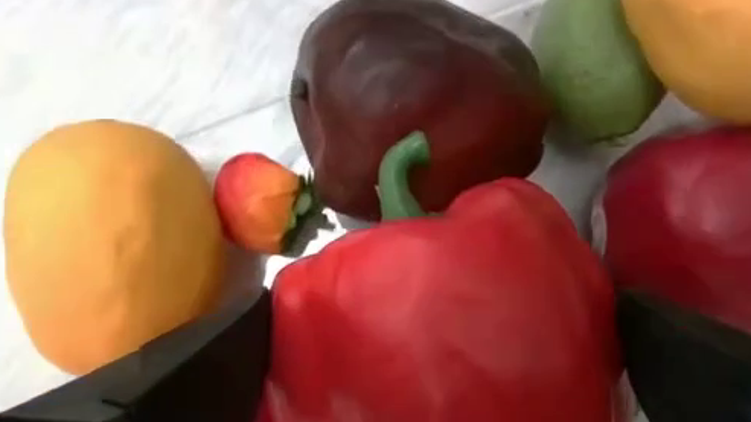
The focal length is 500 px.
**Question:** Would the red fruit at (x=727, y=232) be on the left or right hand side of a person looking over the camera's shoulder?
**Answer:** right

**Question:** To approach the red fruit at (x=727, y=232) from its side facing away from the gripper, should you come in from the right or left, in the camera's view?
**Answer:** right

